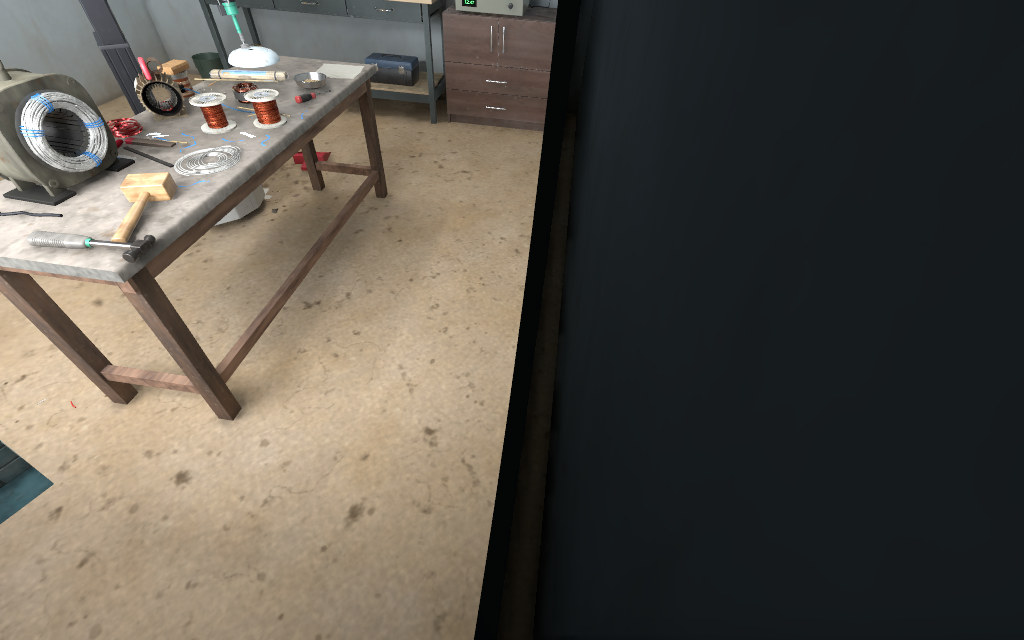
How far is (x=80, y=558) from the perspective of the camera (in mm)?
1323

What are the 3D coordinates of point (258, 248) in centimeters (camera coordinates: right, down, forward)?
(-140.4, -39.6, 243.6)

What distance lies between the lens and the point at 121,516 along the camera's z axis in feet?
4.636

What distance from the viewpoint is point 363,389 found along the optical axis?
5.928 ft

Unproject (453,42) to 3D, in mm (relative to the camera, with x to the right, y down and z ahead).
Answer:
(-449, -2128, 3373)

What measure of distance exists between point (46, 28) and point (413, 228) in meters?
3.342

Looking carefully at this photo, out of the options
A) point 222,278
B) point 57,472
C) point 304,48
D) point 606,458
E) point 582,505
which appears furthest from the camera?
point 304,48

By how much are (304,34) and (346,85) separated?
2551 millimetres

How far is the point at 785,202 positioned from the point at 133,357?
241.0cm

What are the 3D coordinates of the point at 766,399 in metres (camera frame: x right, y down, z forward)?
(0.107, 0.033, 0.185)

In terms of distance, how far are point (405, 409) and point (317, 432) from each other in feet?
1.083

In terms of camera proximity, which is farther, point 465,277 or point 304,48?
point 304,48

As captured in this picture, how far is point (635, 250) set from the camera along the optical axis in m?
0.505

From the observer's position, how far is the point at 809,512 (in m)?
0.149

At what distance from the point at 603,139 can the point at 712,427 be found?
99.5cm

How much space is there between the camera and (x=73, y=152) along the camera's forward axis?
133.2 centimetres

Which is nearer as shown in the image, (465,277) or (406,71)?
(465,277)

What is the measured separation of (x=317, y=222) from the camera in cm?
264.4

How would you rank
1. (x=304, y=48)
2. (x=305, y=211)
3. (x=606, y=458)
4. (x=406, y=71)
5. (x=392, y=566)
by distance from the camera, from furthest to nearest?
(x=304, y=48), (x=406, y=71), (x=305, y=211), (x=392, y=566), (x=606, y=458)

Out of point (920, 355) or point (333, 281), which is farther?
point (333, 281)

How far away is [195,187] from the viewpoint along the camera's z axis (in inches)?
55.68

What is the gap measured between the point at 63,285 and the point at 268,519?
5.828 feet

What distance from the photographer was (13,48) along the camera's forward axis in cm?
308.8
